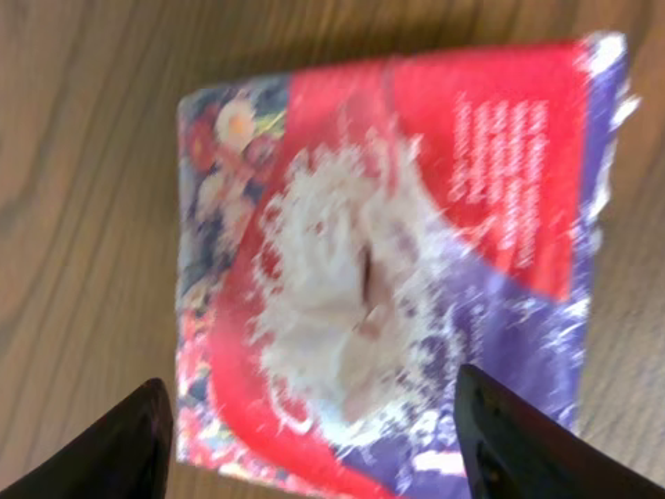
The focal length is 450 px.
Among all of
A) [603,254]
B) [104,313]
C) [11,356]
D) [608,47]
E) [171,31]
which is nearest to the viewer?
[608,47]

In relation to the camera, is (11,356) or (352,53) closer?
(352,53)

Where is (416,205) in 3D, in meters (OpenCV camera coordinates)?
(0.021, -0.011, 0.116)

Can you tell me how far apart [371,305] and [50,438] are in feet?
0.759

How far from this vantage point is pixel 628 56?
14.8 cm

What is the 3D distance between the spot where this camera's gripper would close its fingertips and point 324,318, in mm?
34

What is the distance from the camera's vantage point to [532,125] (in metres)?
0.106

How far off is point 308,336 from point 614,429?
11.4 cm

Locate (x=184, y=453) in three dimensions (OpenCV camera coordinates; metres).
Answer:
(-0.050, 0.069, 0.149)

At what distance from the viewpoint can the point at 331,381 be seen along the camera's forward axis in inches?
4.88

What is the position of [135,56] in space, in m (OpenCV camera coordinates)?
(-0.093, -0.091, 0.204)

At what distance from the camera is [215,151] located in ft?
0.445

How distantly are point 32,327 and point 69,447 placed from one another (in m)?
0.221

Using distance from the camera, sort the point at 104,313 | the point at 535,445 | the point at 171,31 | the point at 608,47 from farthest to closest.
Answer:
the point at 104,313, the point at 171,31, the point at 608,47, the point at 535,445

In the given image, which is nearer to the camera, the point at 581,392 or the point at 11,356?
the point at 581,392

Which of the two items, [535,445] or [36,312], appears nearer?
[535,445]

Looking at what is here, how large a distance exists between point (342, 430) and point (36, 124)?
0.223 meters

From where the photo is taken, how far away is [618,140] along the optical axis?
0.494 ft

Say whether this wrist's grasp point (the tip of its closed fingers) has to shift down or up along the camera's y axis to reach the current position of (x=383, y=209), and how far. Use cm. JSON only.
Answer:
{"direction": "up", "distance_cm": 4.5}

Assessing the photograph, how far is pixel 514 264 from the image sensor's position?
111 mm

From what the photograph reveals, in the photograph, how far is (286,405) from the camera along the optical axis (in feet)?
0.424

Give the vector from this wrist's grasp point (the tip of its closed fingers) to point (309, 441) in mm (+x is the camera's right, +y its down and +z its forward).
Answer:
(0, 20, 33)

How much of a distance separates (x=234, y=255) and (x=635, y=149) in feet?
0.432

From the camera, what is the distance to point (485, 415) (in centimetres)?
8.3

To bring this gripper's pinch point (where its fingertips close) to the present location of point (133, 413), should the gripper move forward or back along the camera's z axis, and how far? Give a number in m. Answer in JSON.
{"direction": "back", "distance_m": 0.020}

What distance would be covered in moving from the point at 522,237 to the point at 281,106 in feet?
0.237

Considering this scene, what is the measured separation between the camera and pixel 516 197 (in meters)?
0.109
